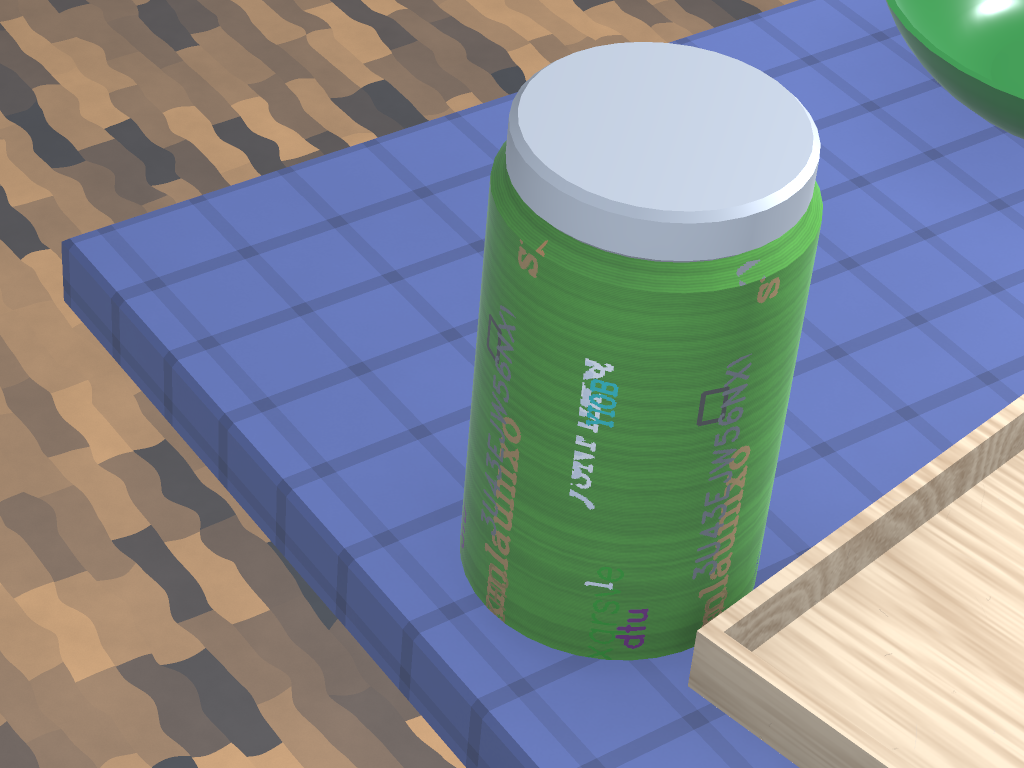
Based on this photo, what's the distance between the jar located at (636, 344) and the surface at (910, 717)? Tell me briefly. Estimated: 13.7 centimeters.
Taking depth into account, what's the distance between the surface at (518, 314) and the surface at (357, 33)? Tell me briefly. Close to 163.0 centimeters.
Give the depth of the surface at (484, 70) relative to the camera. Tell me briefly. Depth: 221.9 centimeters.
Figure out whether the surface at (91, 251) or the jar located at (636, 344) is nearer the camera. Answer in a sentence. I'd say the jar located at (636, 344).
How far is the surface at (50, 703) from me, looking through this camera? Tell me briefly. 163.9 centimeters or so.
